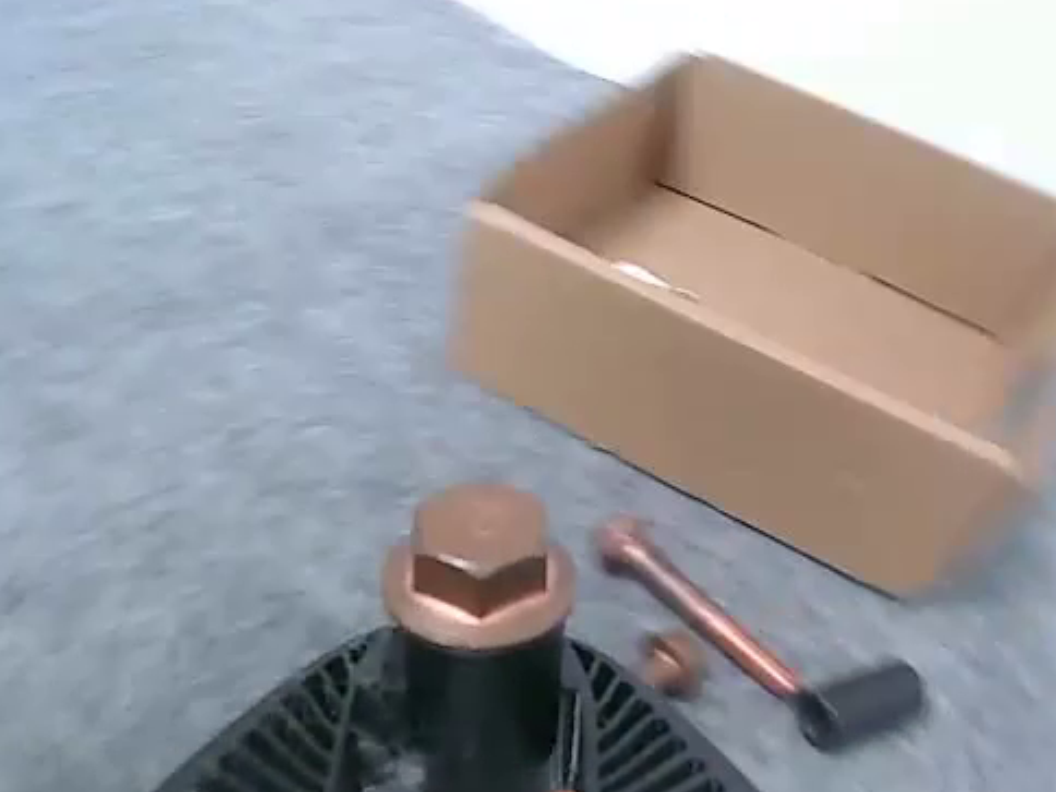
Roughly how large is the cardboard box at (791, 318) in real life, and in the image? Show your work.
True span: about 19.6 cm
Edge pixels: (490, 190), (1054, 430)
Span in the image = sqrt((1054 - 490)^2 + (430 - 190)^2) = 613 px
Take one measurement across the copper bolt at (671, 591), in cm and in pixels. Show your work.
True span: about 7.2 cm
Edge pixels: (602, 524), (779, 696)
Span in the image = sqrt((779 - 602)^2 + (696 - 524)^2) = 247 px
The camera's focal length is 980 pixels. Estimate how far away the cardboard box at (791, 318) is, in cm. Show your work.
Distance = focal length * true span / span in the image = 980 * 19.6 / 613 = 31.3 cm
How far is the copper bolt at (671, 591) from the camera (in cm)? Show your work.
Distance = focal length * true span / span in the image = 980 * 7.2 / 247 = 28.6 cm
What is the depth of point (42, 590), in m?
0.269
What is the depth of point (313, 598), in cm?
28.4
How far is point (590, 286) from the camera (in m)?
0.306
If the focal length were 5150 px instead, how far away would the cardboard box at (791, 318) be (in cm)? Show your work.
Distance = focal length * true span / span in the image = 5150 * 19.6 / 613 = 164.7 cm
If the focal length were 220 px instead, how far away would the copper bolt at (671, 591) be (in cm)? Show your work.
Distance = focal length * true span / span in the image = 220 * 7.2 / 247 = 6.4 cm
